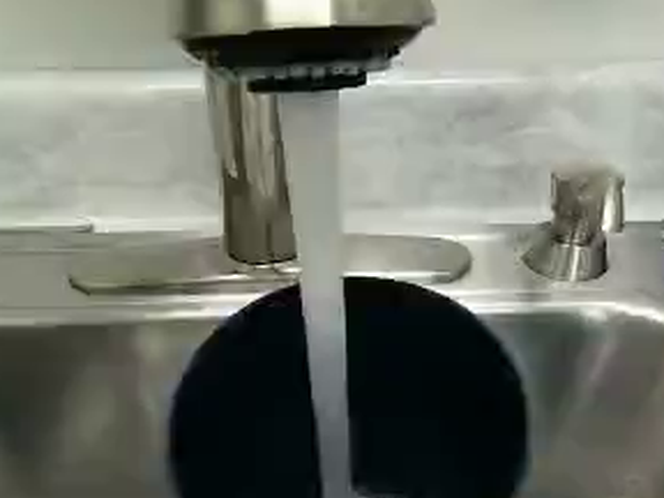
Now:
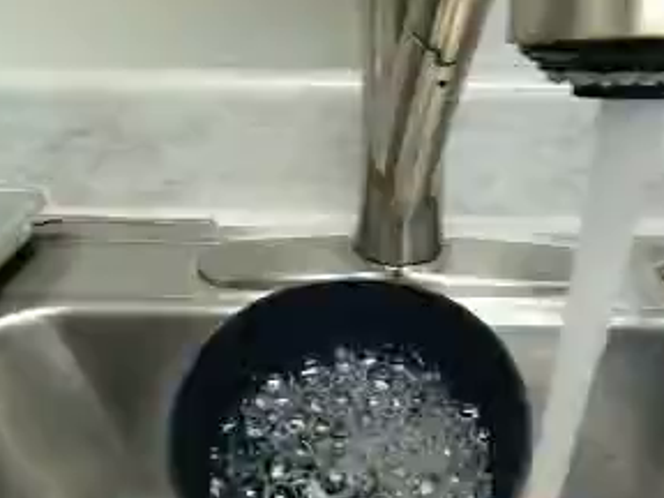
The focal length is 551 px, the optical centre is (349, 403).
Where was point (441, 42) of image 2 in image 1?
hidden
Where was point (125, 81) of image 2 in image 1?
out of view
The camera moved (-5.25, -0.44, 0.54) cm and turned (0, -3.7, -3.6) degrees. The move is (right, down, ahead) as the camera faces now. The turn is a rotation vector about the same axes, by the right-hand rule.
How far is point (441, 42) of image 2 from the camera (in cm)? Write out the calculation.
Same point in image 1: hidden, so can't triangulate
Depth ≈ 20.9 cm
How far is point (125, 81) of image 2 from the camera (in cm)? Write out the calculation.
Same point in image 1: out of view, so can't triangulate
Depth ≈ 37.5 cm
